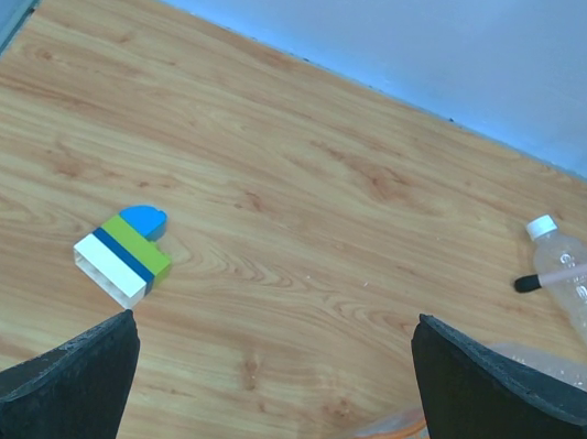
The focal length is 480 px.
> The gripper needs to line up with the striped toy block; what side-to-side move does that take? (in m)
0.131 meters left.
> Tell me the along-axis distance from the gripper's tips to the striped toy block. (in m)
0.174 meters.
